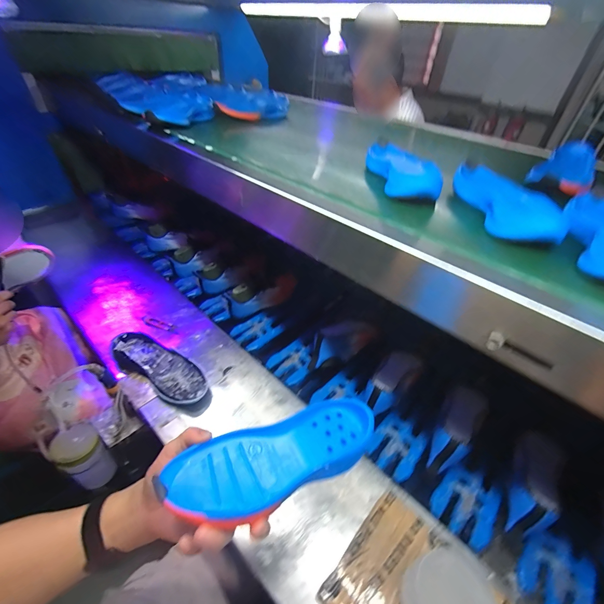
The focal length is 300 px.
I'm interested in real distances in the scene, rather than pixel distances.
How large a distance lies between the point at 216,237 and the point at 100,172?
77.8 centimetres

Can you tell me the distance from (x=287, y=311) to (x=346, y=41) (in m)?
1.159

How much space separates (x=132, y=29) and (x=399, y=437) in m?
1.672

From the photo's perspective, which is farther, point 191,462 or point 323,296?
point 323,296

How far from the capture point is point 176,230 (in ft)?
3.469

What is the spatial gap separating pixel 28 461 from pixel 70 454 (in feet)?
1.572

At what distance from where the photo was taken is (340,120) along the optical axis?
1284 mm

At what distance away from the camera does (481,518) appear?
527 millimetres

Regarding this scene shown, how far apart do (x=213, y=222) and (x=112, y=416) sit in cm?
65.5

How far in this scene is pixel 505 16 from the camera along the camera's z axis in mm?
759

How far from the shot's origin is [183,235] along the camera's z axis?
41.77 inches

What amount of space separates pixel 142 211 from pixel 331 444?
1229mm

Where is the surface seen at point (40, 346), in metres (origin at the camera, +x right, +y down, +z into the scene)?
(-0.734, 0.126, 0.850)

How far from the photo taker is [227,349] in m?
0.721

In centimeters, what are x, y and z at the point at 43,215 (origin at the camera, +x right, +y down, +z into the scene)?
(-98.4, -33.1, 115.1)

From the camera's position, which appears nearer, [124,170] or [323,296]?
[323,296]

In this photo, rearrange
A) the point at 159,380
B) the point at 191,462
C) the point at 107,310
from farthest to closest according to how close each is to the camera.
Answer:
the point at 107,310 > the point at 159,380 > the point at 191,462

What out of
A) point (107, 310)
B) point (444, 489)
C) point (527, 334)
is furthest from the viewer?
point (107, 310)

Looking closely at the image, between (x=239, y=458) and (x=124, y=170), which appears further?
(x=124, y=170)

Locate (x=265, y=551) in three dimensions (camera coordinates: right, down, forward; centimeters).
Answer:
(-5.4, 36.7, 44.4)

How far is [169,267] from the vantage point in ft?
3.325

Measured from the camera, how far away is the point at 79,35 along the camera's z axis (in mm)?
1134

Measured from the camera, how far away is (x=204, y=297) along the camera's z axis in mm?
923
